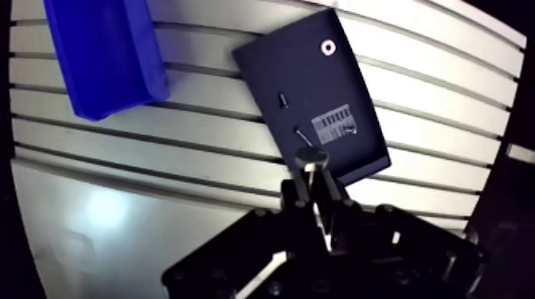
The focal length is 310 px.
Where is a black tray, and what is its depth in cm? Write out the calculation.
Position in the image: (271, 71)
Opposite edges: (268, 126), (365, 84)
Size in the image = sqrt((365 - 268)**2 + (126 - 84)**2) = 106 px
Real size ~ 12.9 cm
Distance = focal length * real size / size in the image = 310 * 12.9 / 106 = 37.7 cm
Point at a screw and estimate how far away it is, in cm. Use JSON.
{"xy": [282, 101], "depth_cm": 35.8}
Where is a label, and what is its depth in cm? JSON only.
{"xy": [335, 125], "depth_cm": 37.2}
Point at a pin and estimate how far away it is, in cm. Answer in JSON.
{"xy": [302, 136], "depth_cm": 37.4}
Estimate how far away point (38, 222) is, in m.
0.437
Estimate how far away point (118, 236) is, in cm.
44.0
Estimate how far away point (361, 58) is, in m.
0.353
